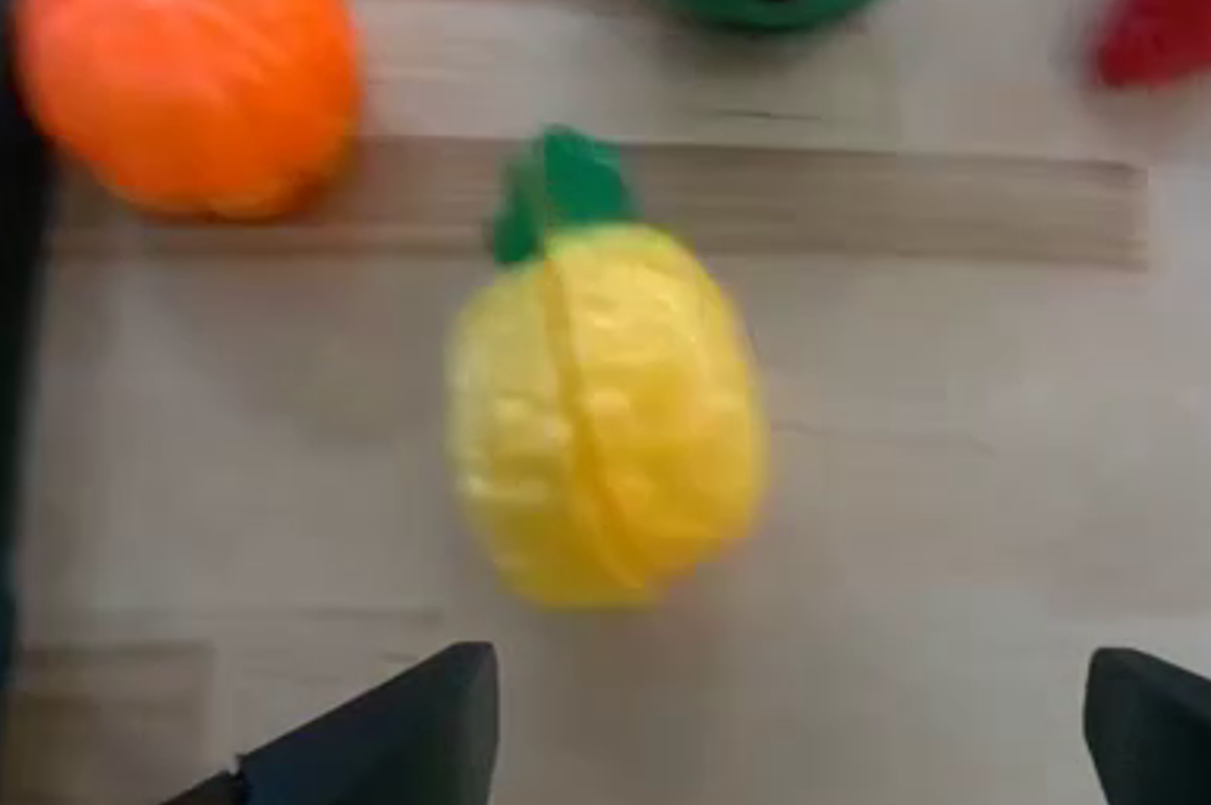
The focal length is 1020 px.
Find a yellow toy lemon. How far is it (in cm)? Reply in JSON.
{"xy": [608, 419], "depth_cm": 14.4}
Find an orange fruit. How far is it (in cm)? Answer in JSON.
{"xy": [187, 39], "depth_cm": 15.2}
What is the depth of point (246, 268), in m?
0.187
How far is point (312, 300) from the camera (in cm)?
18.7
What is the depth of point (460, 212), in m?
0.191
